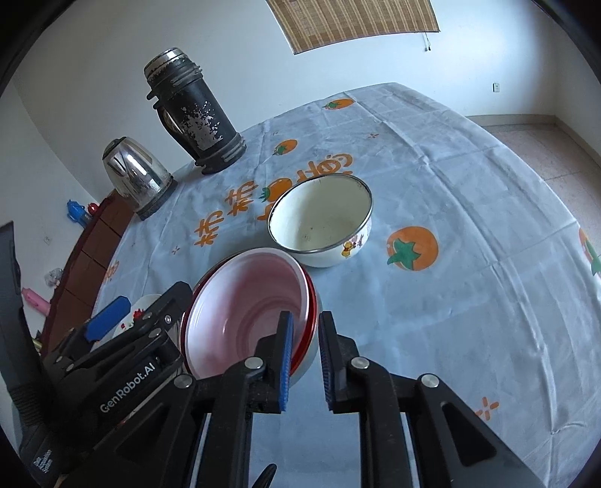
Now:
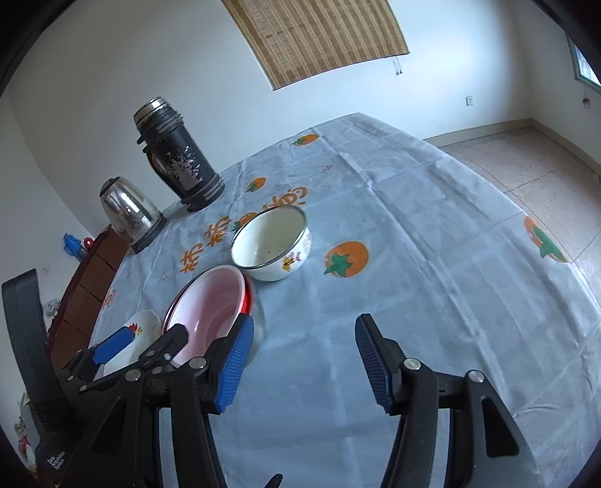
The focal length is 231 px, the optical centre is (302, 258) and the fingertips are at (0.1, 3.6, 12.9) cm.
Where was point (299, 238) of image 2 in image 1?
[367, 220]
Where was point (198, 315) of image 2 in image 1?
[228, 305]
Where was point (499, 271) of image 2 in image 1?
[560, 283]
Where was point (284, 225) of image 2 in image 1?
[335, 197]
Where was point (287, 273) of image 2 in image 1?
[343, 260]
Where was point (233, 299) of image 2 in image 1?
[276, 289]
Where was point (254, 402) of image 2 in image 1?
[301, 422]
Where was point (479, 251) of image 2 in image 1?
[544, 258]
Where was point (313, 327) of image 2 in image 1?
[377, 331]
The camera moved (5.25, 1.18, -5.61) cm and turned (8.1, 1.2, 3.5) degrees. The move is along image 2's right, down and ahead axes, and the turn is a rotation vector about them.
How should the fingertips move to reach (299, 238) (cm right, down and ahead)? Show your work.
In image 1: (367, 220)
Lens distortion: small
With the camera's turn undone = (367, 220) rotated by (-8.1, -1.2, -3.5) degrees = (360, 249)
Parallax in x = 360 − 299 = 61 px
Pixels from centre = 360 − 302 = 58 px
Depth = (focal length × move right − pixels from centre × move ahead) / parallax = (231 × 5.25 − 58 × (-5.61)) / 61 = (1212.75 − (-325.38)) / 61 = 1538.13 / 61 = 25.2 cm
Right of the camera = (x − centre x) × depth / focal length = (299 − 302) × 25.2 / 231 = -0.3 cm
Down from the camera = (y − centre y) × depth / focal length = (238 − 258) × 25.2 / 231 = -2.2 cm
Offset = (right, down, depth) − fingertips = (-0.3, -2.2, 25.2) − (0.1, 3.6, 12.9) = (-0.4, -5.8, 12.3) cm
Would closing now pinch that exact spot? no
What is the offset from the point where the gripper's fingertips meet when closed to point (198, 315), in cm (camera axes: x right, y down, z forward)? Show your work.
In image 1: (228, 305)
Lens distortion: small
With the camera's turn undone = (228, 305) rotated by (-8.1, -1.2, -3.5) degrees = (224, 346)
Parallax in y = 346 − 315 = 31 px
Pixels from centre = 346 − 258 = 88 px
Depth = (focal length × move down − pixels from centre × move ahead) / parallax = (231 × 1.18 − 88 × (-5.61)) / 31 = (272.58 − (-493.68)) / 31 = 766.26 / 31 = 24.7 cm
Right of the camera ≈ -12.3 cm
Down from the camera ≈ 6.7 cm
Offset = (right, down, depth) − fingertips = (-12.3, 6.7, 24.7) − (0.1, 3.6, 12.9) = (-12.4, 3.1, 11.8) cm
Would closing now pinch that exact spot? no
